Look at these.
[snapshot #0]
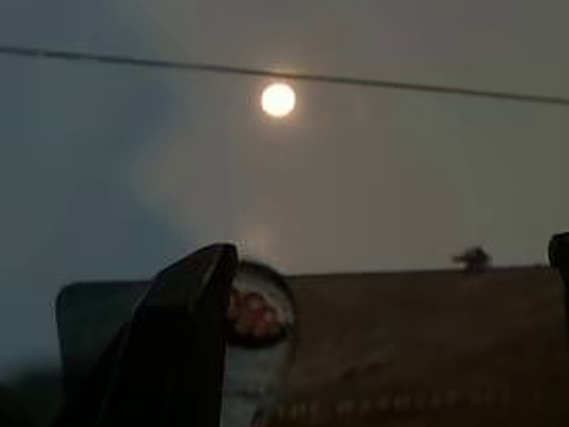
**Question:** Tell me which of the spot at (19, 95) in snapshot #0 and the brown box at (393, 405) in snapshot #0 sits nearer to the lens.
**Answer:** The spot at (19, 95) in snapshot #0.

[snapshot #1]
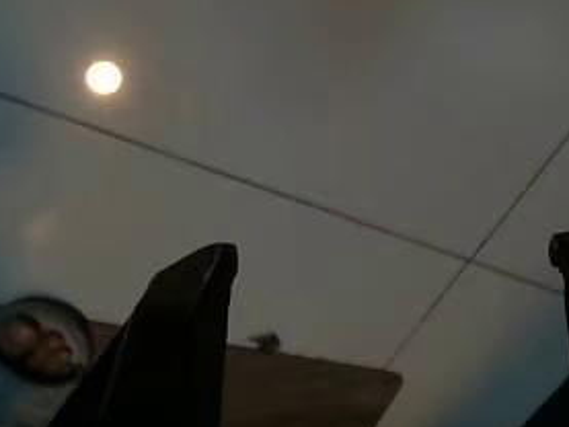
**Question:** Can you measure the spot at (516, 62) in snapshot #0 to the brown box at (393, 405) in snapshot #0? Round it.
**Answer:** 39 centimeters.

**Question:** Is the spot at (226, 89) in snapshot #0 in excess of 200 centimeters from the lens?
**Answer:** No.

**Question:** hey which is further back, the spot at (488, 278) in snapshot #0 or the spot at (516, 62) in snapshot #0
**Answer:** The spot at (488, 278) in snapshot #0.

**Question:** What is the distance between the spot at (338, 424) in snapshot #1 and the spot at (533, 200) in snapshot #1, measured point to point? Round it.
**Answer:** 34 centimeters.

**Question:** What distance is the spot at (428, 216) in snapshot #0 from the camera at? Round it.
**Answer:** 74 centimeters.

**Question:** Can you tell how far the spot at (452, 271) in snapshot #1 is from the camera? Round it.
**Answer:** 84 centimeters.

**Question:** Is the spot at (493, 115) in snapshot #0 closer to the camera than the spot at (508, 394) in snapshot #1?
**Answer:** Yes.

